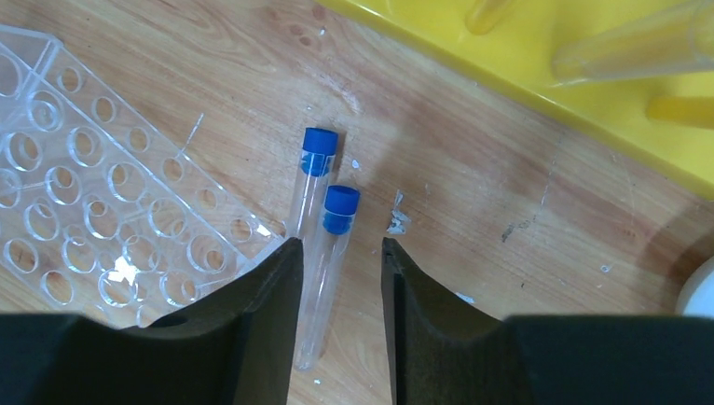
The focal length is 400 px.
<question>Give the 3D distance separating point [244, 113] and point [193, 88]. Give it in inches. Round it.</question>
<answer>roughly 1 inch</answer>
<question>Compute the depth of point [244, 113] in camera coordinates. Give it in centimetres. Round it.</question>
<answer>16 centimetres from the camera.</answer>
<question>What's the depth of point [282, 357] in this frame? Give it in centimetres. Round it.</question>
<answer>It's roughly 11 centimetres from the lens.</answer>
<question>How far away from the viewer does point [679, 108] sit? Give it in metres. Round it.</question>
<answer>I'd say 0.11 metres.</answer>
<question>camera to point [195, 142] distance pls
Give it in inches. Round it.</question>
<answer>About 7 inches from the camera.</answer>
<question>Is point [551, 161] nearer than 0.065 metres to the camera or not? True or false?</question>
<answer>false</answer>
